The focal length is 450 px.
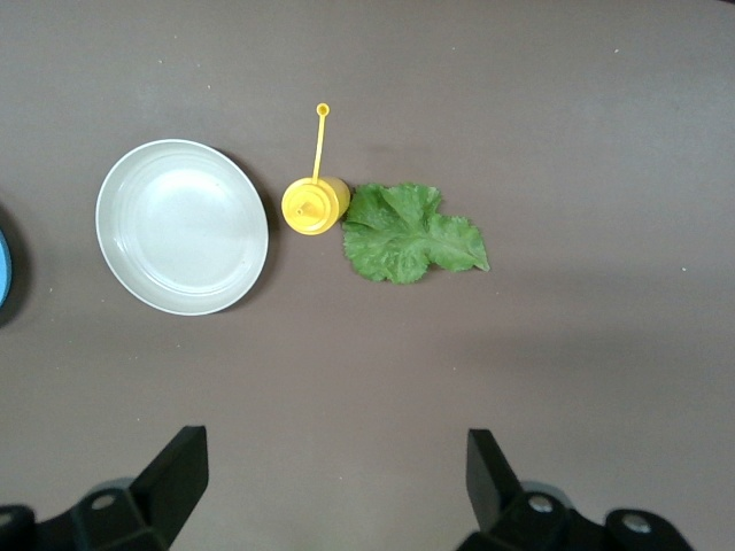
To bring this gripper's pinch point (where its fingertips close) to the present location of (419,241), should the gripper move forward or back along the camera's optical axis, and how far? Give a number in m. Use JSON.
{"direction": "forward", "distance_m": 0.329}

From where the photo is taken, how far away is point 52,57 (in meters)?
0.49

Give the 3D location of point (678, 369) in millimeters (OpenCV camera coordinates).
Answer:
(366, 109, 523)

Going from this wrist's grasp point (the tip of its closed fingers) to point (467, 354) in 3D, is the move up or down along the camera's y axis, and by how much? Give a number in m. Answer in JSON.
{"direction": "down", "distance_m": 0.033}

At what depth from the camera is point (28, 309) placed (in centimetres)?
55.7

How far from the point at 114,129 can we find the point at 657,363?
0.69 m

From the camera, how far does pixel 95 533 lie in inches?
3.75

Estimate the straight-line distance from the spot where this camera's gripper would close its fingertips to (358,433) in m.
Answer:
0.43

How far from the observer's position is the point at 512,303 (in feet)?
1.70

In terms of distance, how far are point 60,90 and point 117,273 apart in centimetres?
21.4

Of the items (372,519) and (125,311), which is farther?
(372,519)

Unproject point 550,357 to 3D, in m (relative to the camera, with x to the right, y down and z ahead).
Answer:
(0.215, 0.096, 0.529)

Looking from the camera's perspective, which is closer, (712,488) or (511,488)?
(511,488)

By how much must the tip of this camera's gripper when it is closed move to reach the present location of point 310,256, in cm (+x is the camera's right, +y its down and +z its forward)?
(-5.9, -8.4, 35.6)

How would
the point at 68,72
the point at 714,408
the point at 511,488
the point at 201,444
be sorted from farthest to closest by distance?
the point at 714,408
the point at 68,72
the point at 201,444
the point at 511,488

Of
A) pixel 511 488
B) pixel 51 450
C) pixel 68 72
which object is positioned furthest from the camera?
pixel 51 450

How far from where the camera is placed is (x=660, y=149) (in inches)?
18.55

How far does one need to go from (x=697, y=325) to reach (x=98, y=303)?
0.72m

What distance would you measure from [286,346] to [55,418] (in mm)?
339

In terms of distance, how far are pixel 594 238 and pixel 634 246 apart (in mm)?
46

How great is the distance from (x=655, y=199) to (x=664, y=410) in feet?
0.84

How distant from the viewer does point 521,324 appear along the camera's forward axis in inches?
20.57

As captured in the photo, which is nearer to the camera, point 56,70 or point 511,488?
point 511,488

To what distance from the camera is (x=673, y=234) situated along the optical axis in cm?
48.9

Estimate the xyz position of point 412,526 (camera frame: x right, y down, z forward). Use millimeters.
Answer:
(57, 336, 595)

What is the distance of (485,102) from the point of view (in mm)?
471

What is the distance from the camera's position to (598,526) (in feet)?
0.34
